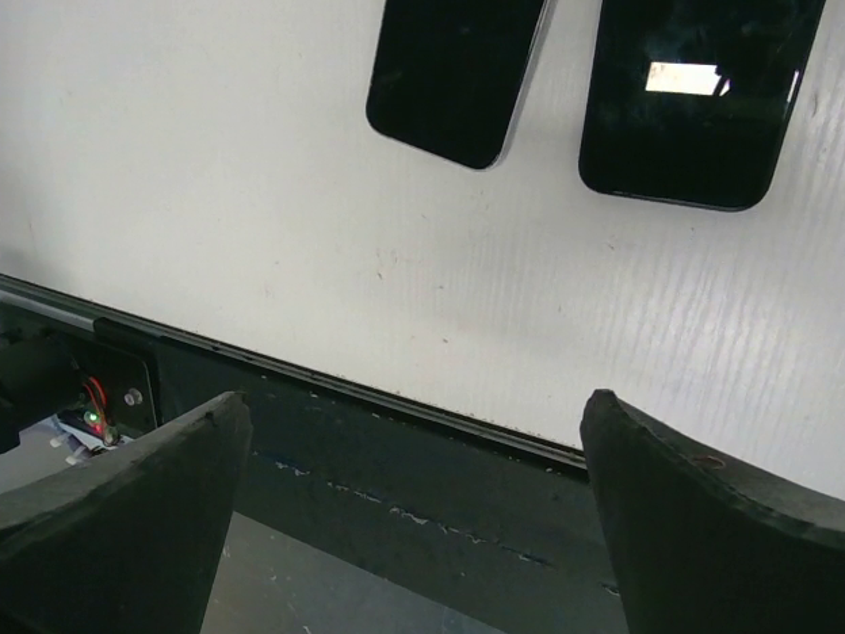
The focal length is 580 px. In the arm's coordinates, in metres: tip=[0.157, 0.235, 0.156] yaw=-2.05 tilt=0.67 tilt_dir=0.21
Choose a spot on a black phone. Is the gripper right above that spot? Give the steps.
Black phone: pixel (454, 50)
Where the gripper would land: (549, 260)
Offset right in the image ~ -0.046 m
Offset up in the image ~ 0.089 m
Image right, in the arm's axes = (cos(yaw), sin(yaw)) = (cos(-2.05), sin(-2.05)) = (-0.461, -0.887)
Image up, in the arm's axes = (-sin(yaw), cos(yaw)) = (0.887, -0.461)
Move = offset right * image right + offset up * image up = -0.046 * (-0.461, -0.887) + 0.089 * (0.887, -0.461) = (0.100, 0.000) m
Goal = tip + move = (0.157, 0.235) + (0.100, 0.000) = (0.257, 0.235) m
Distance to move = sqrt(0.100**2 + 0.000**2) = 0.100 m
Lined up (within 0.02 m)? 0.100 >= 0.02, so no
